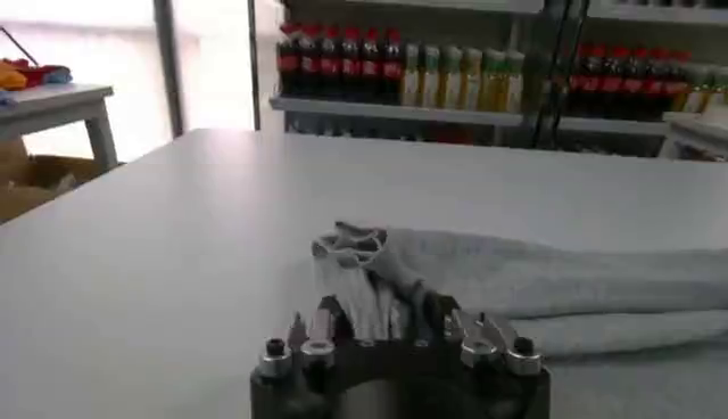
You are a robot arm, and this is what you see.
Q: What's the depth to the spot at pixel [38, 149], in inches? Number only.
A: 81.3
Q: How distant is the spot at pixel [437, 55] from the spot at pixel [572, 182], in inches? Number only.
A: 36.1
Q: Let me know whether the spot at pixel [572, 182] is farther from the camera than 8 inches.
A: Yes
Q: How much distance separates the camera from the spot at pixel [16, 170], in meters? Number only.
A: 1.957
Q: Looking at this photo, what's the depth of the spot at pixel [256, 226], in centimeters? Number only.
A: 31.9
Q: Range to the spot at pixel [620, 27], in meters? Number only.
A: 1.471
